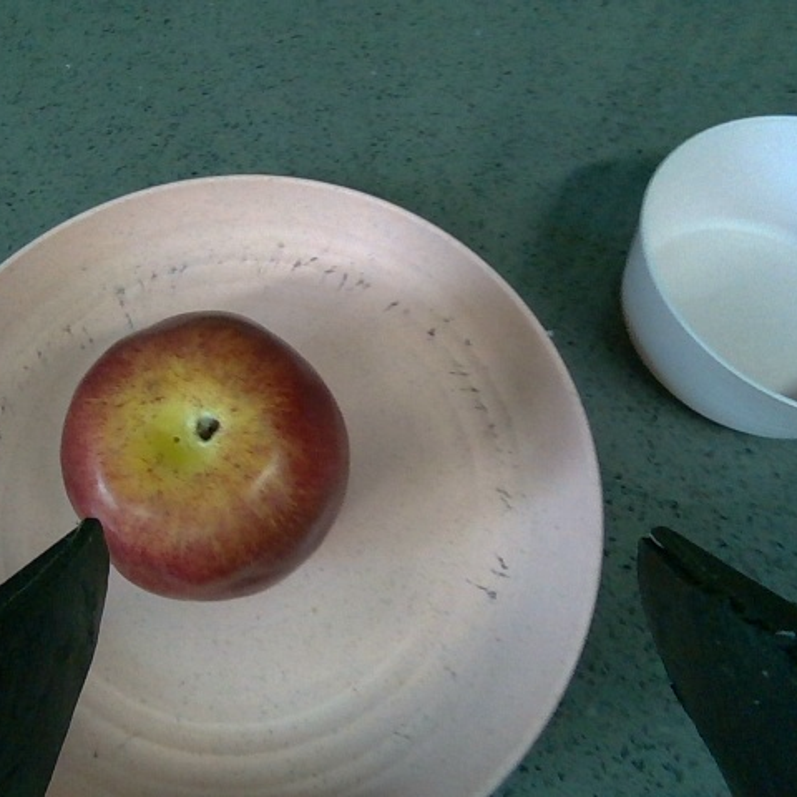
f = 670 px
**Question:** Would the apple appear on the left or right if this photo were shown mirrored?
**Answer:** Right

**Question:** Imagine arms parked at each side of the frame. Which arm, right or left, would need to stretch less to reach the apple?
**Answer:** Left

**Question:** Poking the bowl at <733, 273> so it moves toward the image's vertical centre line: right or left side?
**Answer:** Right

